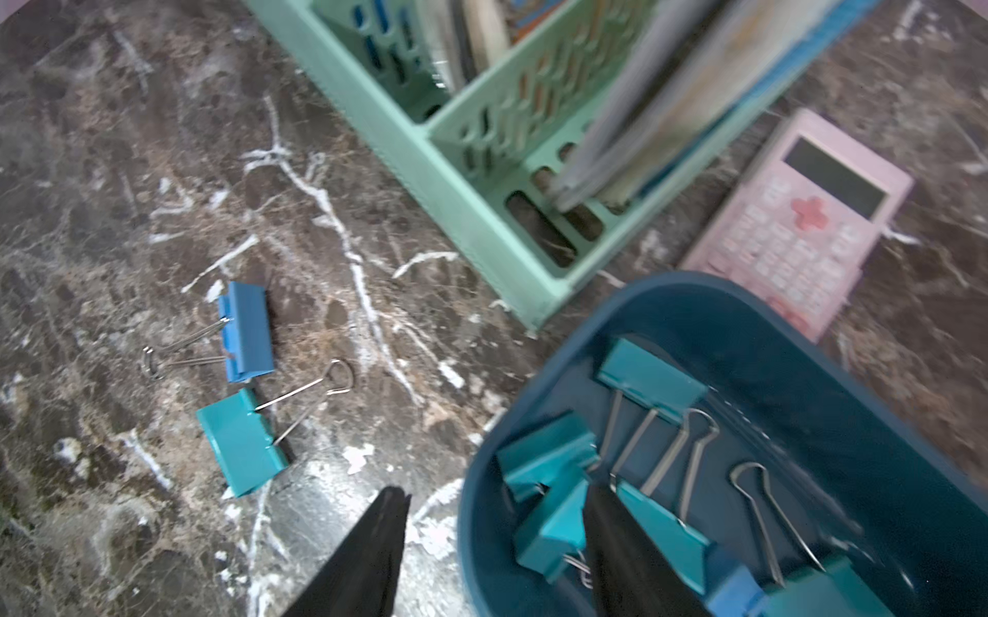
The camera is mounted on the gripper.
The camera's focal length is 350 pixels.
Operator: Which is horizontally closer to the image's left edge, the blue clip near (533, 459) or the pink calculator?
Robot: The blue clip.
Operator: For an observer opposite the camera and looking at it, does the teal binder clip near (251, 459) appear to the right of the blue clip near (533, 459)?
Robot: Yes.
Operator: Would light from a torch held at the pink calculator have to travel right or left across the picture to reach the teal binder clip near (251, 459)?
Robot: Left.
Operator: Taking the top-left corner as the origin, which would have the maximum y pixel coordinate, the pink calculator or the blue clip near (533, 459)?
Robot: The blue clip.
